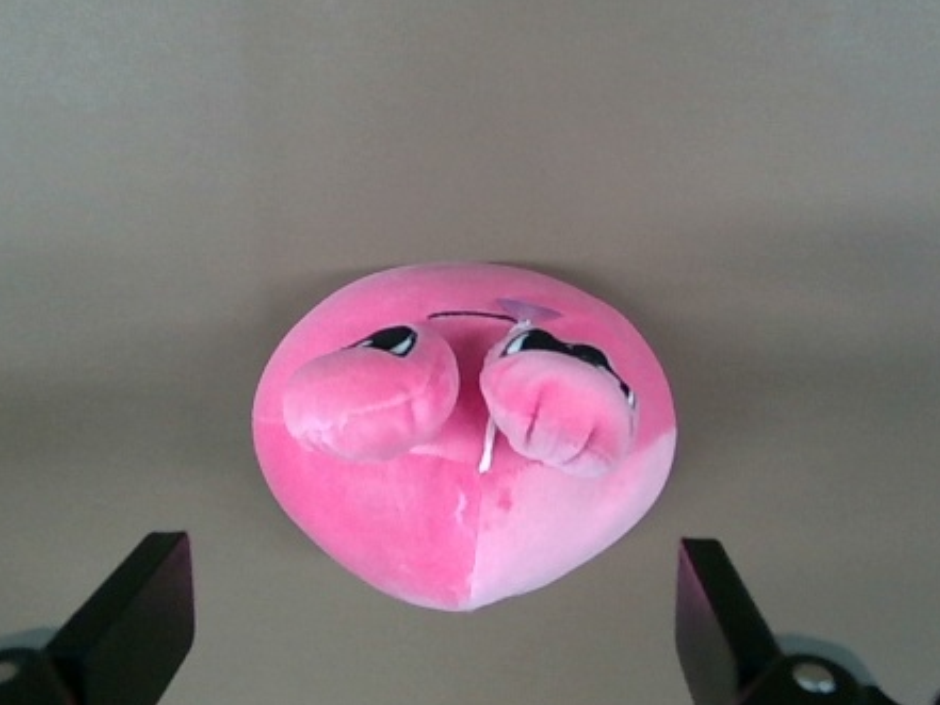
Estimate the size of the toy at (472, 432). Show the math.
Actual size ≈ 15.5 cm
Endpoints: (333, 294), (594, 554)
Apparent size = √((594 − 333)² + (554 − 294)²) = 368 px
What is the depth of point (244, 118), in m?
0.416
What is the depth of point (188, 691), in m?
0.477
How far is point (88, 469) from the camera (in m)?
0.451
